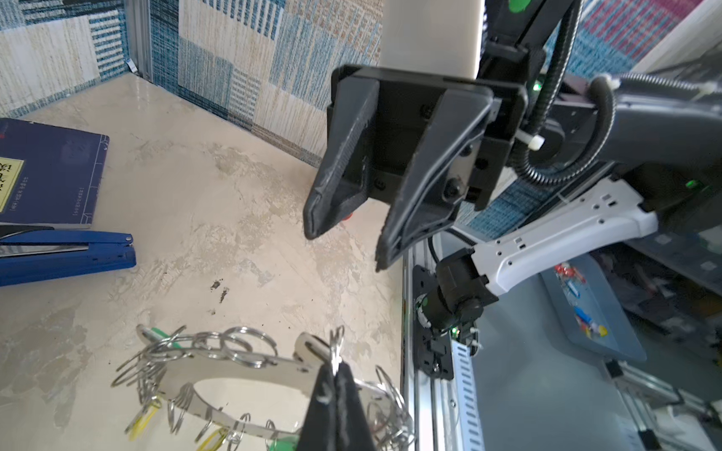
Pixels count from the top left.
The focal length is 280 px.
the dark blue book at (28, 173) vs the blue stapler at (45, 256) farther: dark blue book
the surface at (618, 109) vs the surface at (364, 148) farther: surface at (618, 109)
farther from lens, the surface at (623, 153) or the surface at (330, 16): surface at (330, 16)
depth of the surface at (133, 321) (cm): 32.4
